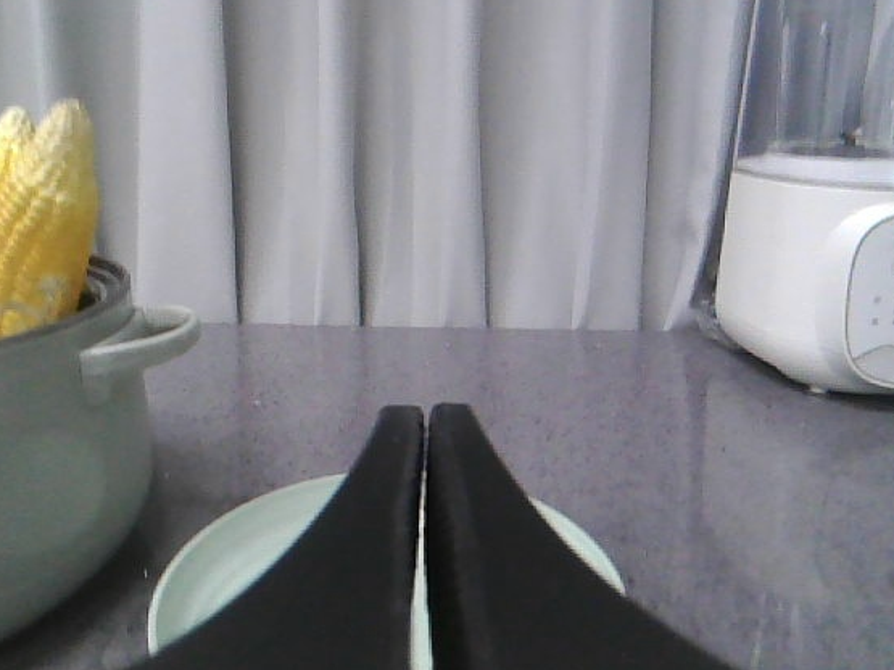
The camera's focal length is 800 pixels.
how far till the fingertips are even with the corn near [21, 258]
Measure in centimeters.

It's 21.1 centimeters.

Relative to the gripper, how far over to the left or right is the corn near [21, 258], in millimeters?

For the corn near [21, 258]: 166 millimeters left.

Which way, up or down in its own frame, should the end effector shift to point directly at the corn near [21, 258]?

In the gripper's own frame, the vertical direction toward the corn near [21, 258] is down.

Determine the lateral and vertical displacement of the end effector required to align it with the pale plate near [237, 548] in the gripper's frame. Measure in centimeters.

It's 8.9 centimeters left and 19.3 centimeters down in the gripper's frame.

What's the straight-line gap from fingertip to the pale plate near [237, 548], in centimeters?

29.7 centimeters away.

